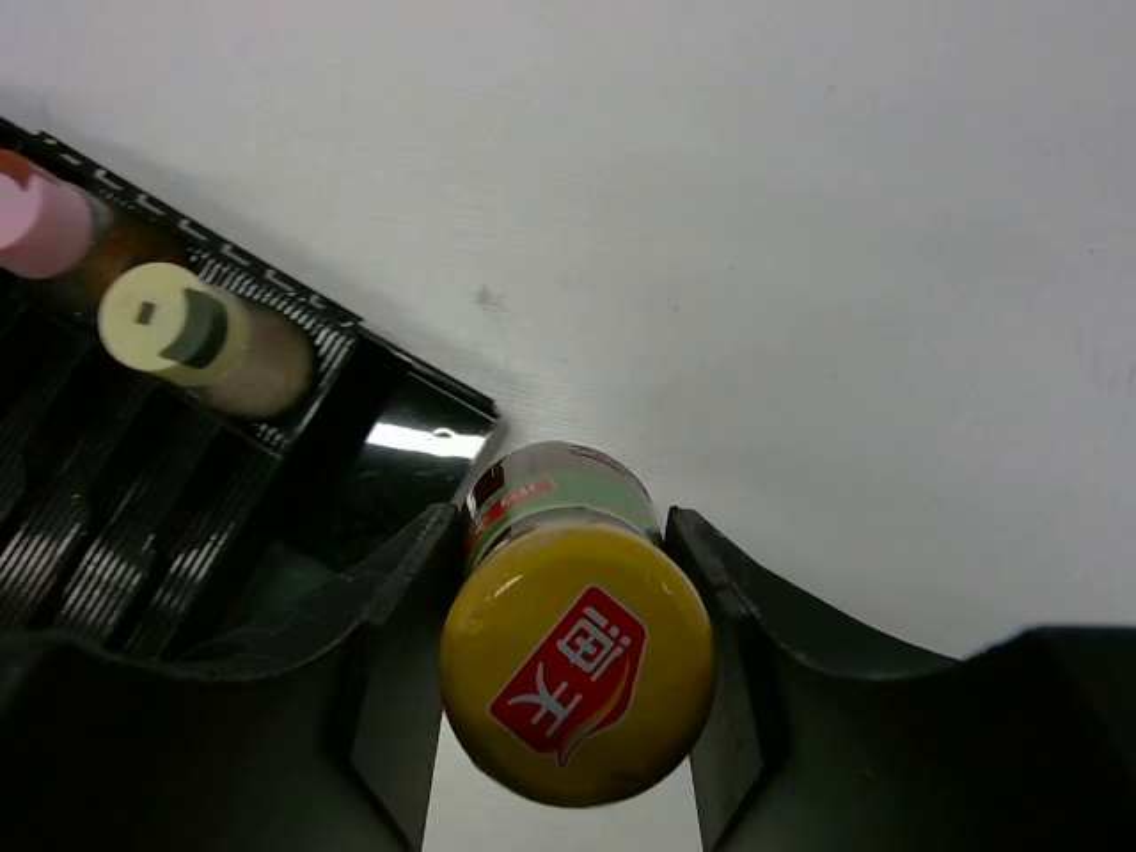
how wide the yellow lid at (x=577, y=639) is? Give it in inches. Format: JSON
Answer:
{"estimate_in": 1.3}
